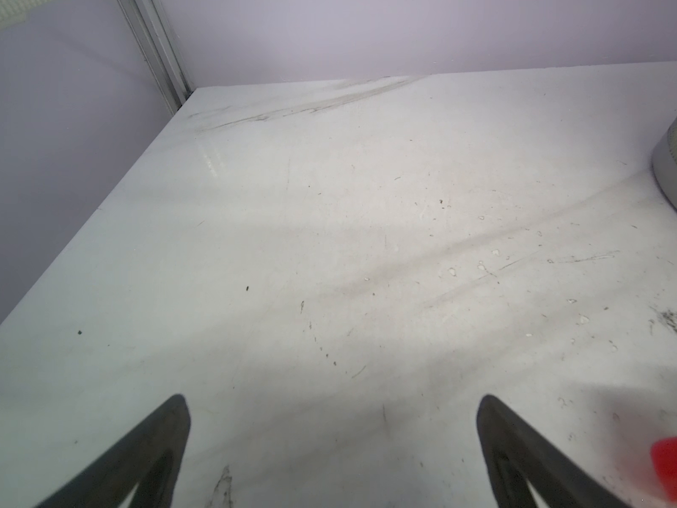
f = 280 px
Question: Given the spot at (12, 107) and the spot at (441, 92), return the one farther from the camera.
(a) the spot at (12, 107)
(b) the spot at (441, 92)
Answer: b

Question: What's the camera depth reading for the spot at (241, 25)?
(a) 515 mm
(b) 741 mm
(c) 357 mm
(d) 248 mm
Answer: c

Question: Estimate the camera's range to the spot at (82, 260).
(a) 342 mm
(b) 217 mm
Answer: b

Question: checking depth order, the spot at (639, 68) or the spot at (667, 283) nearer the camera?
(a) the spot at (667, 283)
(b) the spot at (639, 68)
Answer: a

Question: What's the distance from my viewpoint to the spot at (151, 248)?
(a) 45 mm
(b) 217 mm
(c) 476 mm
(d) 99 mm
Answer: b

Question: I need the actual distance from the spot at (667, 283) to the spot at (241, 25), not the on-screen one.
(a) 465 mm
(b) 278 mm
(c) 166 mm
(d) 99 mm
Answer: a

